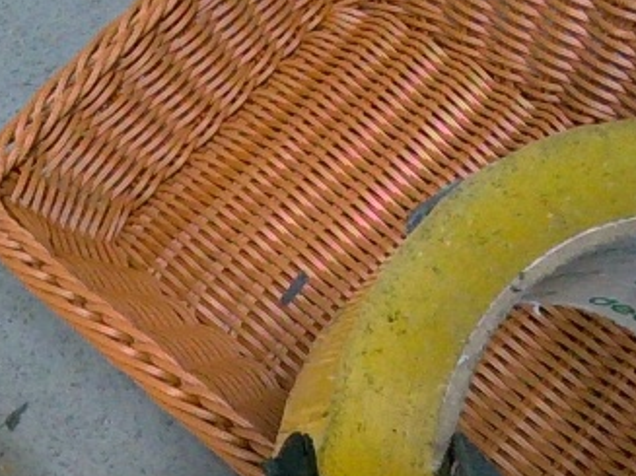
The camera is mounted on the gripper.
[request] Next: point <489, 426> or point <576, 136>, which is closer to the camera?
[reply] Point <576, 136>.
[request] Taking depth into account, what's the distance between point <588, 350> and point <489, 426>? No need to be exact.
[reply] 2 inches.
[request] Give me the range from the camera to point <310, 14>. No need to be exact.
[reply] 15 inches.
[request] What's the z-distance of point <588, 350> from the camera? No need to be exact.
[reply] 11 inches.
